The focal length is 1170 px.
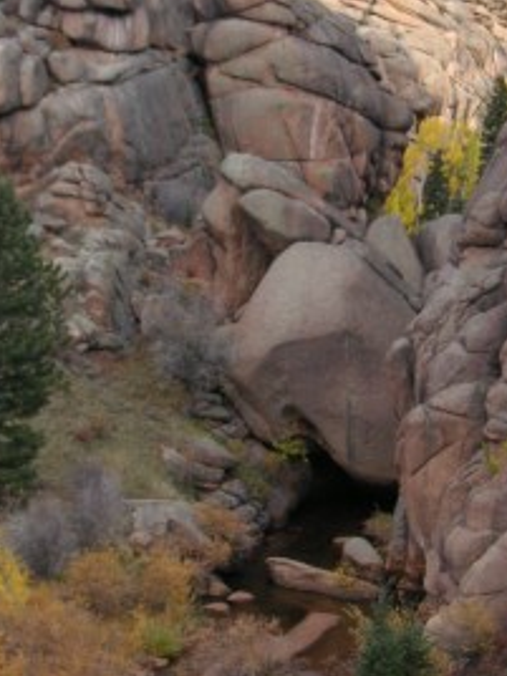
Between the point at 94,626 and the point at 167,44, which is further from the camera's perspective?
the point at 167,44

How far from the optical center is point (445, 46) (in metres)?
74.2

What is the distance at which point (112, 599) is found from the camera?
32919 mm

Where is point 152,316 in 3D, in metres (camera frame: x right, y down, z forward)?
(-4.25, -0.89, 49.85)

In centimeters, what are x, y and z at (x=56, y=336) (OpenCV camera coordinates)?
(-615, -2, 3699)

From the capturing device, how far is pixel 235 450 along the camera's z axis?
46.8 metres

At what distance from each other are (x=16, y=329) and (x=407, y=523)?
540 inches

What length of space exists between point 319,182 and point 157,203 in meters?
8.06

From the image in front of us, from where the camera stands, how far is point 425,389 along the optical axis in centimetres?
3690

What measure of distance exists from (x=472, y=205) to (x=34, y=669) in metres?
20.3

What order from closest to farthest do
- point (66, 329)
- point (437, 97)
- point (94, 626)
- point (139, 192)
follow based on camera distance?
point (94, 626), point (66, 329), point (139, 192), point (437, 97)

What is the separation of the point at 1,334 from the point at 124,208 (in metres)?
19.9

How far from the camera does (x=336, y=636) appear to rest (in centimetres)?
3492

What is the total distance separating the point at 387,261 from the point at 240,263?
6.57 meters

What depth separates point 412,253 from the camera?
53574mm

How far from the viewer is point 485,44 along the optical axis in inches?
3131

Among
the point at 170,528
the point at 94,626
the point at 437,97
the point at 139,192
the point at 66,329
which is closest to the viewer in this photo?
the point at 94,626

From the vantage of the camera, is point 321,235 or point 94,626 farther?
point 321,235

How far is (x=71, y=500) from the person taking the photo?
37.3 meters

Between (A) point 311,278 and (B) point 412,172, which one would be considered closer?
(A) point 311,278

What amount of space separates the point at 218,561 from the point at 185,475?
215 inches

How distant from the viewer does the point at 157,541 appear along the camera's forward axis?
36.9 m

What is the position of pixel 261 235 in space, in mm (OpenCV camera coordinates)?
(354, -4458, 51515)
